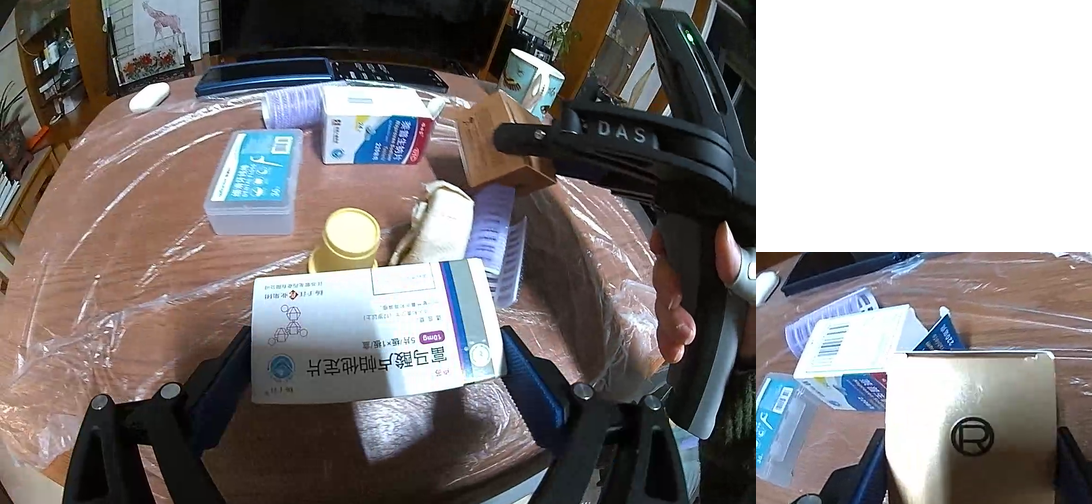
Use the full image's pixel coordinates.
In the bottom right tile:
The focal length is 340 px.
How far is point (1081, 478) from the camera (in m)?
0.09
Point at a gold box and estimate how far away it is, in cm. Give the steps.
Location: (971, 432)
Edges: (885, 433), (1056, 433)
Size in the image = 1056 - 885 = 171 px
True size: about 5.6 cm
Distance = focal length * true size / size in the image = 340 * 5.6 / 171 = 11.1 cm
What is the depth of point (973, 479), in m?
0.10
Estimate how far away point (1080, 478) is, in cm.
8.7
